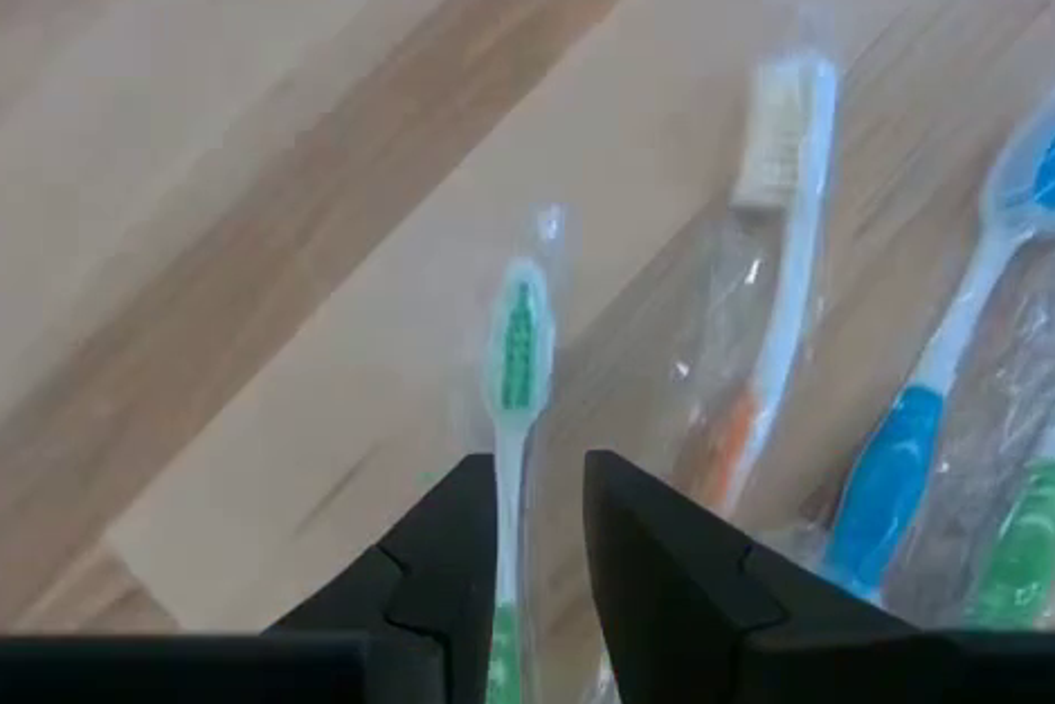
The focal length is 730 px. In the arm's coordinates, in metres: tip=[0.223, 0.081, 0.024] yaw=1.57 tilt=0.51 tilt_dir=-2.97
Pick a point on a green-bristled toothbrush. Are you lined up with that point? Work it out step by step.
Green-bristled toothbrush: pixel (523, 336)
Where the gripper would land: (549, 468)
Error right in the image ≈ -0.004 m
Error up in the image ≈ 0.025 m
Image right, in the arm's axes = (cos(yaw), sin(yaw)) = (cos(1.57), sin(1.57)) = (0.001, 1.000)
Image up, in the arm's axes = (-sin(yaw), cos(yaw)) = (-1.000, 0.001)
Move = error right * image right + error up * image up = -0.004 * (0.001, 1.000) + 0.025 * (-1.000, 0.001) = (-0.025, -0.004) m
Goal = tip + move = (0.223, 0.081) + (-0.025, -0.004) = (0.198, 0.077) m
Length of the move = sqrt((-0.025)^2 + (-0.004)^2) = 0.025 m
Lined up (within 0.02 m)? 0.025 >= 0.02, so no
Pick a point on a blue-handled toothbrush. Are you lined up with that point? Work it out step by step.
Blue-handled toothbrush: pixel (1038, 187)
Where the gripper would land: (549, 468)
Error right in the image ≈ 0.090 m
Error up in the image ≈ 0.050 m
Image right, in the arm's axes = (cos(yaw), sin(yaw)) = (cos(1.57), sin(1.57)) = (0.001, 1.000)
Image up, in the arm's axes = (-sin(yaw), cos(yaw)) = (-1.000, 0.001)
Move = error right * image right + error up * image up = 0.090 * (0.001, 1.000) + 0.050 * (-1.000, 0.001) = (-0.050, 0.090) m
Goal = tip + move = (0.223, 0.081) + (-0.050, 0.090) = (0.173, 0.171) m
Length of the move = sqrt((-0.050)^2 + 0.090^2) = 0.103 m
Lined up (within 0.02 m)? 0.103 >= 0.02, so no
